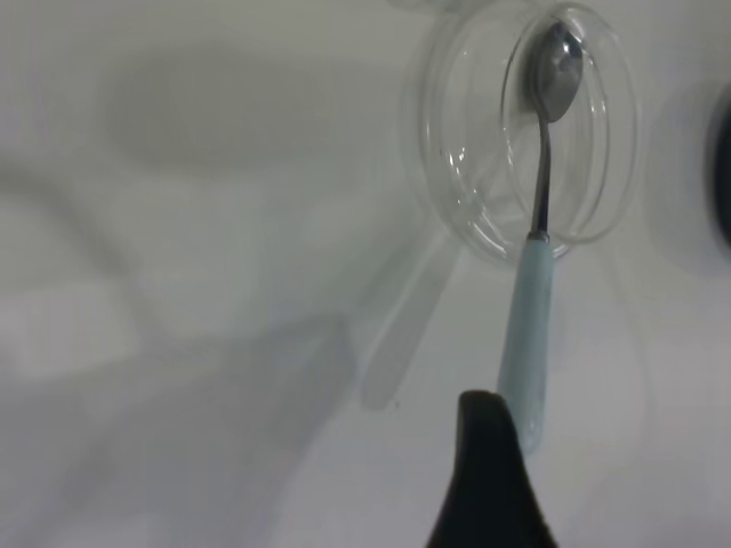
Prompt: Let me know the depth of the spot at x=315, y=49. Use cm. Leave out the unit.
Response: 18.9

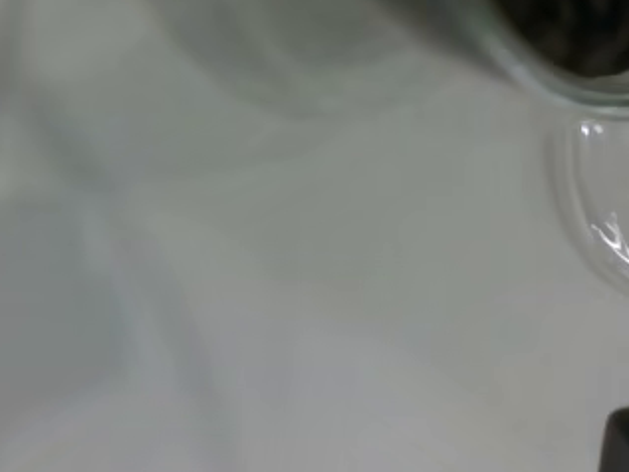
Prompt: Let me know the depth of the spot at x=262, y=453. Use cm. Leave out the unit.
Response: 27.0

